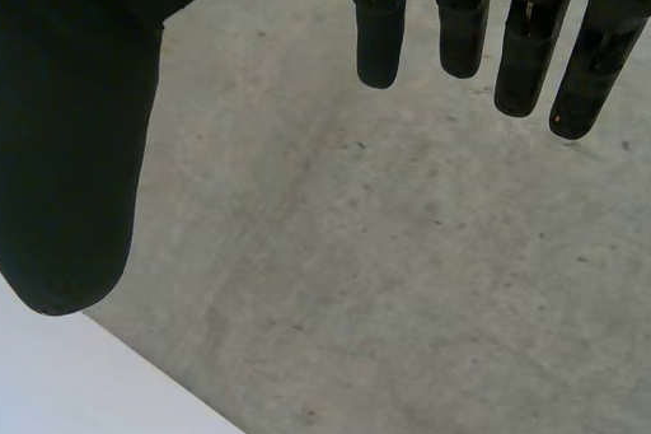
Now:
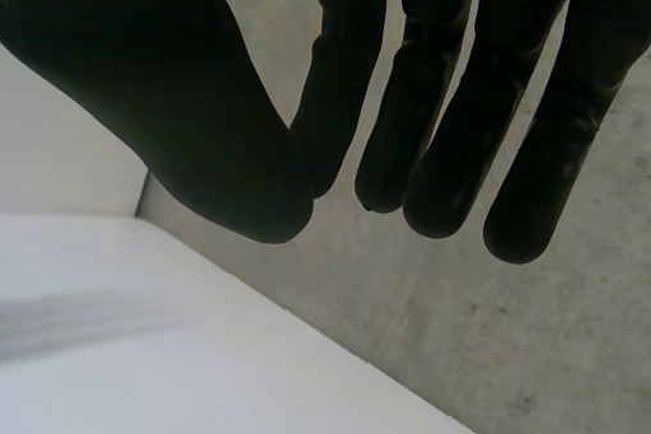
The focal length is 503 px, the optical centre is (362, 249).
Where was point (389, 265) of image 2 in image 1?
[194, 271]
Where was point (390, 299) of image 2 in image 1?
[191, 306]
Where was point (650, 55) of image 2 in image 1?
[449, 116]
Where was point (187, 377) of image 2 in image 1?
out of view
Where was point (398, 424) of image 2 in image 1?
out of view
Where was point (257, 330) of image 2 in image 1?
[32, 327]
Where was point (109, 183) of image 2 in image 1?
out of view
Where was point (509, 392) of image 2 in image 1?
[295, 405]
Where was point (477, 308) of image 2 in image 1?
[275, 323]
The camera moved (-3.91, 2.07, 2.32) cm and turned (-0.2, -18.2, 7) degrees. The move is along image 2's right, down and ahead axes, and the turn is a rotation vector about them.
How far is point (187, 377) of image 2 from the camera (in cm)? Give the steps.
Match in image 1: out of view, so can't triangulate
Depth ≈ 54.4 cm
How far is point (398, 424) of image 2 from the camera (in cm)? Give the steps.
Match in image 1: out of view, so can't triangulate
Depth ≈ 61.9 cm
